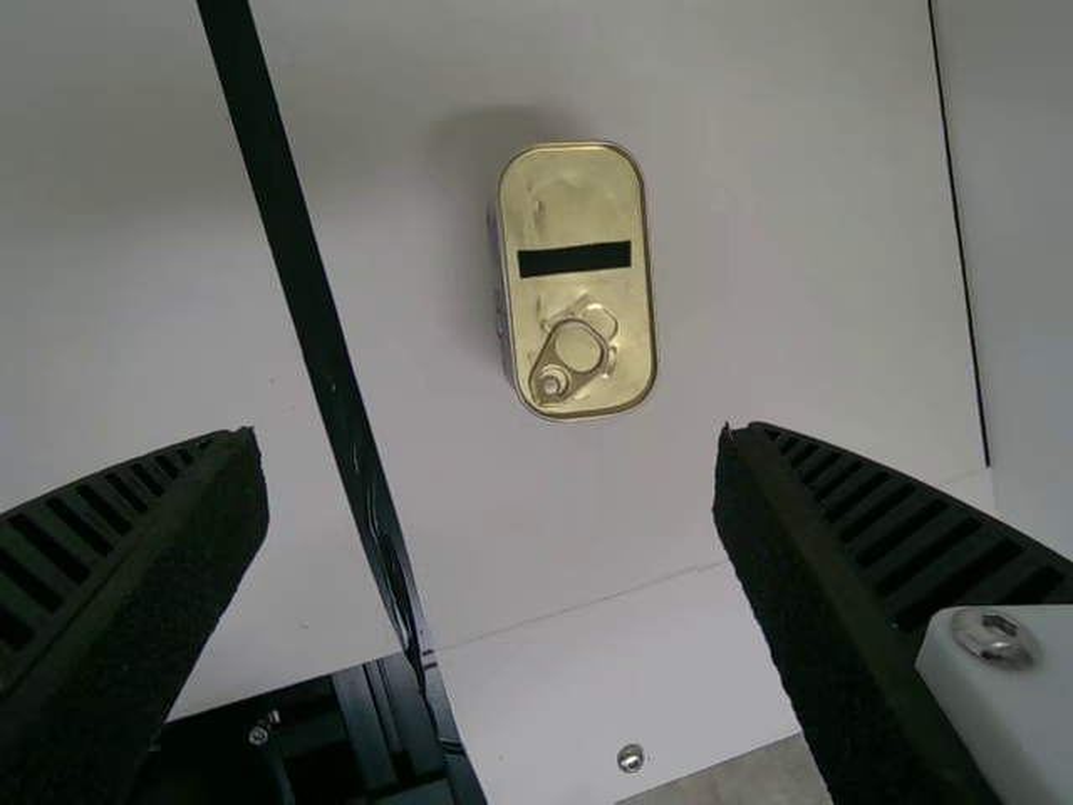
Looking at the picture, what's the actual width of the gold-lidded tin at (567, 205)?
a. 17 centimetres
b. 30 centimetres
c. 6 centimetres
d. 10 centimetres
c
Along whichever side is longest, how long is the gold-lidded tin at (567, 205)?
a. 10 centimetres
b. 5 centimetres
a
